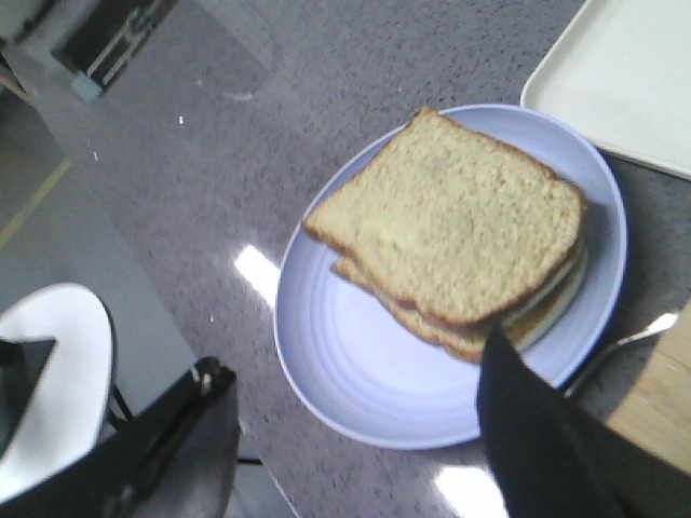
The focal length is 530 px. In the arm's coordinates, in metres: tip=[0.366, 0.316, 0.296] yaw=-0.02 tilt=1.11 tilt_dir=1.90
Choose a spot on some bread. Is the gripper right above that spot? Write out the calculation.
Bread: pixel (455, 221)
Where the gripper would land: (585, 515)
Error right in the picture: about -0.011 m
Error up in the picture: about 0.128 m
Picture right, in the arm's axes = (cos(yaw), sin(yaw)) = (cos(-0.02), sin(-0.02)) = (1.000, -0.020)
Picture up, in the arm's axes = (-sin(yaw), cos(yaw)) = (0.020, 1.000)
Move = error right * picture right + error up * picture up = -0.011 * (1.000, -0.020) + 0.128 * (0.020, 1.000) = (-0.008, 0.128) m
Target = tip + move = (0.366, 0.316) + (-0.008, 0.128) = (0.358, 0.444) m
Distance to move = sqrt((-0.008)^2 + 0.128^2) = 0.128 m
Lined up (within 0.02 m)? 0.128 >= 0.02, so no
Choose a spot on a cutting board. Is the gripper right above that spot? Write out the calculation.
Cutting board: pixel (653, 414)
Where the gripper would land: (585, 515)
Error right in the picture: about 0.040 m
Error up in the picture: about 0.031 m
Picture right, in the arm's axes = (cos(yaw), sin(yaw)) = (cos(-0.02), sin(-0.02)) = (1.000, -0.020)
Picture up, in the arm's axes = (-sin(yaw), cos(yaw)) = (0.020, 1.000)
Move = error right * picture right + error up * picture up = 0.040 * (1.000, -0.020) + 0.031 * (0.020, 1.000) = (0.041, 0.030) m
Target = tip + move = (0.366, 0.316) + (0.041, 0.030) = (0.407, 0.346) m
Distance to move = sqrt(0.041^2 + 0.030^2) = 0.051 m
Lined up (within 0.02 m)? 0.051 >= 0.02, so no
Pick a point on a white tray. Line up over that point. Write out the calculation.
White tray: pixel (612, 78)
Where the gripper would land: (585, 515)
Error right in the picture: about 0.082 m
Error up in the picture: about 0.223 m
Picture right, in the arm's axes = (cos(yaw), sin(yaw)) = (cos(-0.02), sin(-0.02)) = (1.000, -0.020)
Picture up, in the arm's axes = (-sin(yaw), cos(yaw)) = (0.020, 1.000)
Move = error right * picture right + error up * picture up = 0.082 * (1.000, -0.020) + 0.223 * (0.020, 1.000) = (0.086, 0.221) m
Target = tip + move = (0.366, 0.316) + (0.086, 0.221) = (0.452, 0.537) m
Distance to move = sqrt(0.086^2 + 0.221^2) = 0.237 m
Lined up before moving (within 0.02 m)? 0.237 >= 0.02, so no
